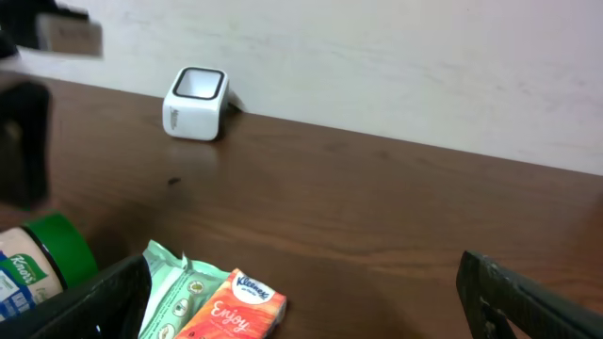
**Is the small orange tissue packet at (241, 312) or the green-lidded plastic jar at (47, 258) located farther from the gripper's fingertips?**
the green-lidded plastic jar

**Which horizontal direction in the frame leads the green-and-white package at (187, 279) to the green-lidded plastic jar at (47, 258)?**
left

